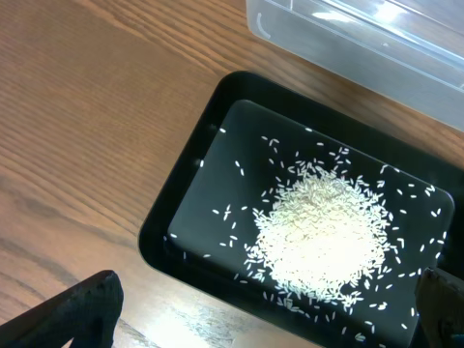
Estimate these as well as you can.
Distance from the fingertips to the black rectangular tray at (253, 107): 24.3 cm.
